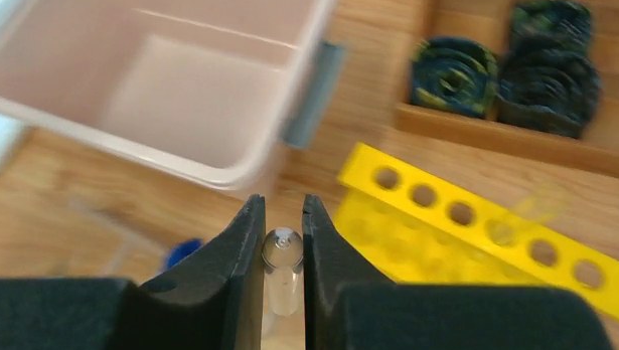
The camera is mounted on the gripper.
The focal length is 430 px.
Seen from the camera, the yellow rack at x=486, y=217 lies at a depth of 13.2 inches.
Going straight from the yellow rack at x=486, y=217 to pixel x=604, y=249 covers 6.2 inches.
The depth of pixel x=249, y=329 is 3.6 inches.
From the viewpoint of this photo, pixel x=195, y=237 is 17.6 inches away.
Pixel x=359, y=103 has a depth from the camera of 19.1 inches.
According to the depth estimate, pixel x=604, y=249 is 16.0 inches from the camera.
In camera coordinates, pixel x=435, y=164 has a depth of 17.7 inches.
